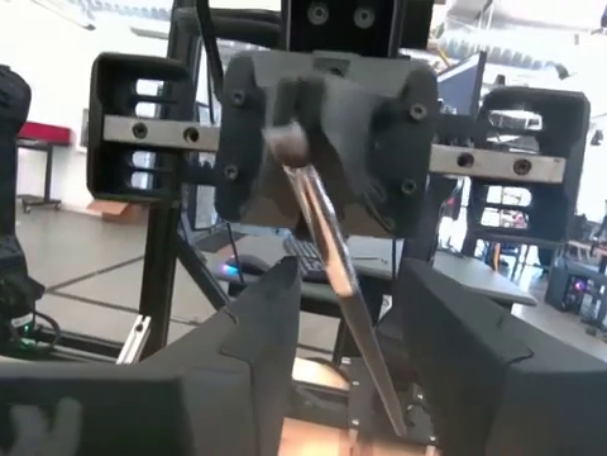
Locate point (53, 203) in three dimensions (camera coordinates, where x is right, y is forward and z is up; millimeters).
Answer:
(-3169, 5278, 313)

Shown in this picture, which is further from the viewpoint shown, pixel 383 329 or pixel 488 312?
pixel 383 329

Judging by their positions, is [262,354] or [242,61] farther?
[242,61]

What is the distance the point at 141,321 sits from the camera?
587mm

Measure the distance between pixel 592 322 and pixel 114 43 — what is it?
6.396 metres

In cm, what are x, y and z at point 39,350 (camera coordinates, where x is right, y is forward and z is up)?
(-40.3, 63.5, -18.7)

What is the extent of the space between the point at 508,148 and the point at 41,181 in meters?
6.076

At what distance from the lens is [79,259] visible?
3.781 meters

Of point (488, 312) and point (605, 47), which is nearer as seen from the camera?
point (488, 312)

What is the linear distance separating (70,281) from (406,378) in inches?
132.03

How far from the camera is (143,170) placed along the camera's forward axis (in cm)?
16.7

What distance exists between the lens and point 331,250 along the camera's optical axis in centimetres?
9.7

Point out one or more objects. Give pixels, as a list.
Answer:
- brush [328, 265]

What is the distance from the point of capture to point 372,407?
1.936ft

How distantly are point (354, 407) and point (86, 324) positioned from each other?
254.2cm

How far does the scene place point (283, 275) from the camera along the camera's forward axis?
91 millimetres

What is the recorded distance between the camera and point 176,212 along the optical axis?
563mm

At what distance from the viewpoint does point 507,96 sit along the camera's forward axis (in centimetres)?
14.5
